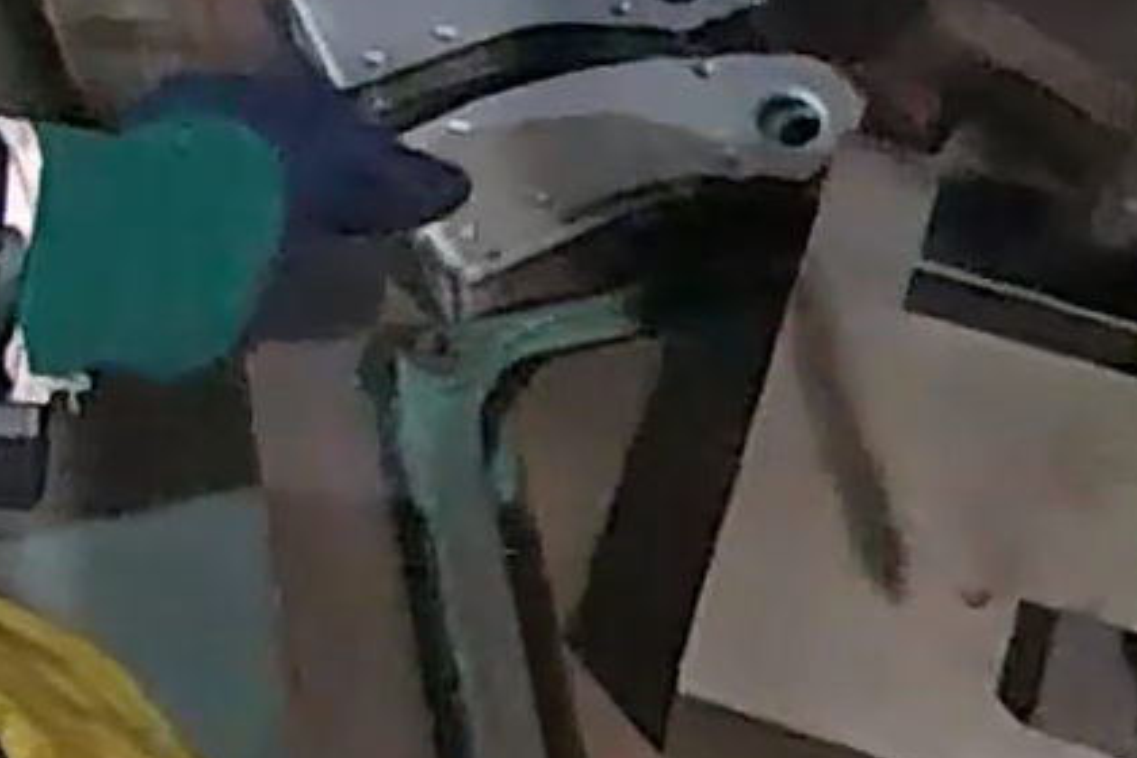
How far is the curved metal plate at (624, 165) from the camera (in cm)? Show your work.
Endpoints: (410, 253), (847, 77)
Real span ≈ 17.4 cm
Apparent span = √((847 − 410)² + (253 − 77)²) = 471 px
Focal length ≈ 1860 px
Depth = focal length × real span / apparent span = 1860 × 17.4 / 471 = 68.7 cm
